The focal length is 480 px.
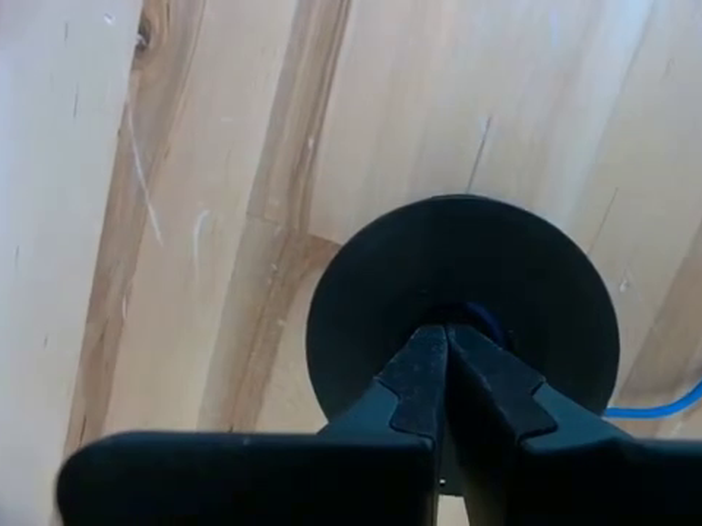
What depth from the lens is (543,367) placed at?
0.112 metres

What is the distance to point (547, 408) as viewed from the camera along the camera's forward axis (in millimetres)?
62

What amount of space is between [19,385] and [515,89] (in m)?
0.174

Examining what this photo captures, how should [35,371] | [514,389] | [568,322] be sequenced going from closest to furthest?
[514,389]
[568,322]
[35,371]

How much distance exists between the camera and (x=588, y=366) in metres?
0.111

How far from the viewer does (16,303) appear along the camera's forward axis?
0.154 metres

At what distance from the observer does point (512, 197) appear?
0.122 metres

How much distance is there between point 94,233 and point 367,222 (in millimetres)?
82

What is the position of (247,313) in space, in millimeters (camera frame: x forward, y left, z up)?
(140, 30, -15)

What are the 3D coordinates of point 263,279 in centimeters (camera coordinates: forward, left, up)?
(13.8, 2.5, -0.5)

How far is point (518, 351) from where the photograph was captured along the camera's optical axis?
11.2cm

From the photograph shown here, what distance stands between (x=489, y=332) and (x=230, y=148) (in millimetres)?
86

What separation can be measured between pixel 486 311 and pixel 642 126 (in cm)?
6.2

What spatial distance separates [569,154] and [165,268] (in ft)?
0.384

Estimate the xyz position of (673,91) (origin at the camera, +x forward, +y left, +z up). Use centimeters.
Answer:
(11.2, -8.1, 4.3)

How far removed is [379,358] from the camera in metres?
0.118

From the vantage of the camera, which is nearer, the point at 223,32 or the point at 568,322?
the point at 568,322

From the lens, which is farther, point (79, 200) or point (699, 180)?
point (79, 200)

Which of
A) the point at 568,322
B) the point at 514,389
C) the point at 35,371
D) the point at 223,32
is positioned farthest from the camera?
the point at 35,371

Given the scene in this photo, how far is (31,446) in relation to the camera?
0.525ft

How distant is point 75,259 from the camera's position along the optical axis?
148mm

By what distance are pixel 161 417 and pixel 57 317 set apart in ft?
0.145
